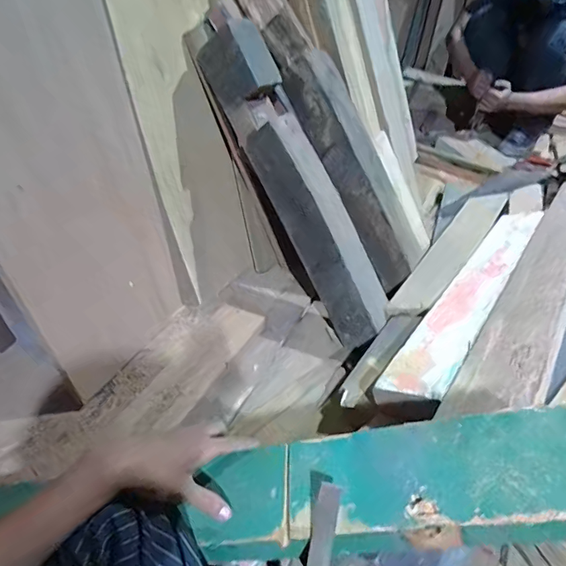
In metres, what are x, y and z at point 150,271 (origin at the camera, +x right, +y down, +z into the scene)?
(-0.320, -0.028, 1.036)

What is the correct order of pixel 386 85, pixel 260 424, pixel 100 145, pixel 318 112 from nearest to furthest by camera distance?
pixel 100 145 < pixel 260 424 < pixel 318 112 < pixel 386 85

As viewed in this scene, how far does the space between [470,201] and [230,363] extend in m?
0.847

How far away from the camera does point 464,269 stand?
91.9 cm

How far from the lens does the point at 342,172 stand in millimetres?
953

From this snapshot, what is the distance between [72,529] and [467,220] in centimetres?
109.8

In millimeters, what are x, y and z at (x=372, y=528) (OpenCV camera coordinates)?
(82, 224, 393)

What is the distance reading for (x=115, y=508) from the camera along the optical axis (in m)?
0.383

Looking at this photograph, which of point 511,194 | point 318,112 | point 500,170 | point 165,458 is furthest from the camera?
point 500,170

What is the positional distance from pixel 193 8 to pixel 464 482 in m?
0.896

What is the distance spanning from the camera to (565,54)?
1383 mm

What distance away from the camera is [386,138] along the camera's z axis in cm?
109.4

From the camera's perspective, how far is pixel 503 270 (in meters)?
0.870

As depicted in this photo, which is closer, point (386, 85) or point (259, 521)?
point (259, 521)

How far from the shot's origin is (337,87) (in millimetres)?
962

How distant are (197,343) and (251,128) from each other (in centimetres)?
45.0

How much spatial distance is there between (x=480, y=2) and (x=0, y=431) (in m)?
1.896

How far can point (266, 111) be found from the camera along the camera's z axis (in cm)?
82.8

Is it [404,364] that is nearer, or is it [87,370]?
[404,364]

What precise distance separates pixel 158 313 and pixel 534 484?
0.941m

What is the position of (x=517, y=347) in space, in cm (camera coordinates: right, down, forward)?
(34.7, 9.6, 63.4)

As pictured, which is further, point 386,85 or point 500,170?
point 500,170

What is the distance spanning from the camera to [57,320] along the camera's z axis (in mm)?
1005
